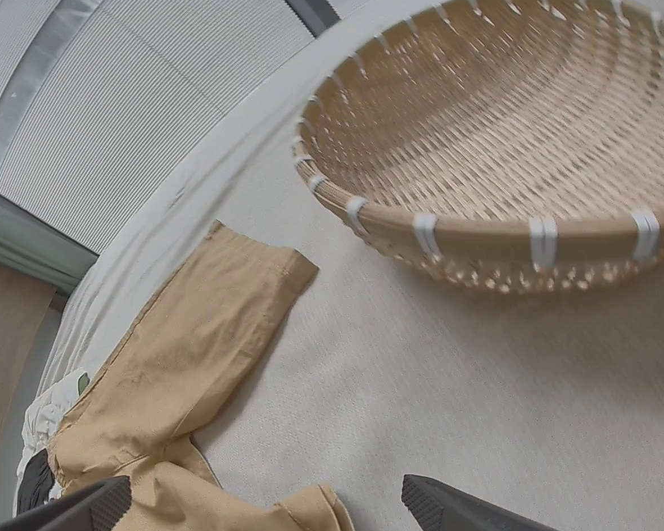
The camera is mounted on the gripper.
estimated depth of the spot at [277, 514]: 4 inches
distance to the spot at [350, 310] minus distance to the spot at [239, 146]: -15 inches
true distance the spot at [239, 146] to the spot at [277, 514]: 24 inches
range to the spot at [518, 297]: 5 inches
